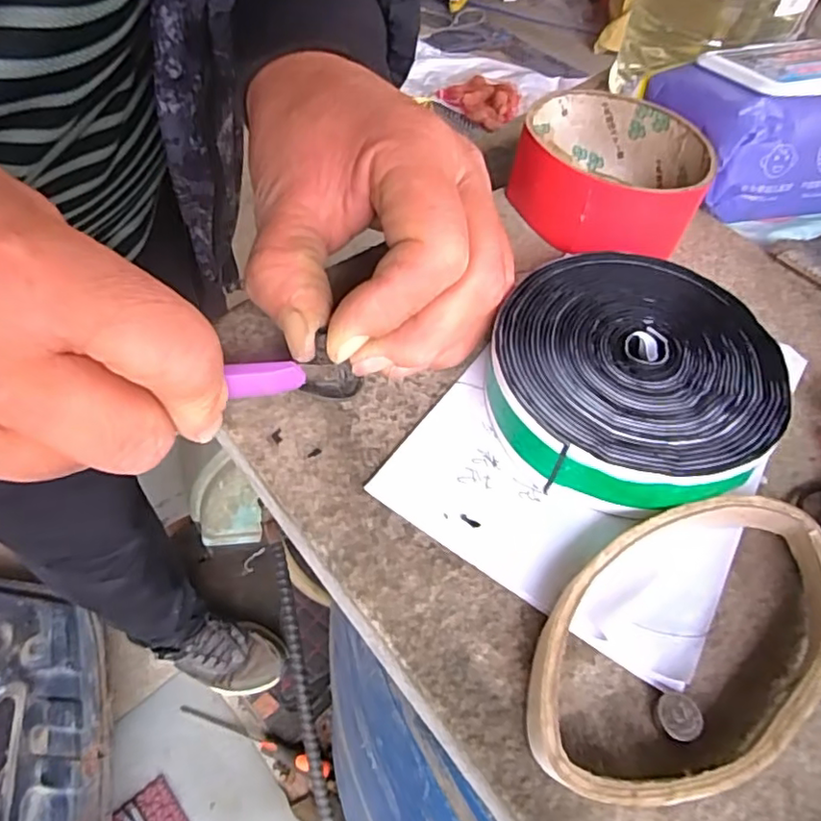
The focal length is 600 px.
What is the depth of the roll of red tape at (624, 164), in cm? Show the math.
Edges: (509, 174), (715, 174)
Real span: about 9.2 cm
Span in the image = 715 - 509 = 206 px
Depth = focal length * real span / span in the image = 600 * 9.2 / 206 = 26.8 cm
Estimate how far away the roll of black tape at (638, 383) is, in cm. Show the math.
Edges: (485, 383), (790, 383)
Real span: about 10.5 cm
Span in the image = 790 - 485 = 305 px
Depth = focal length * real span / span in the image = 600 * 10.5 / 305 = 20.7 cm
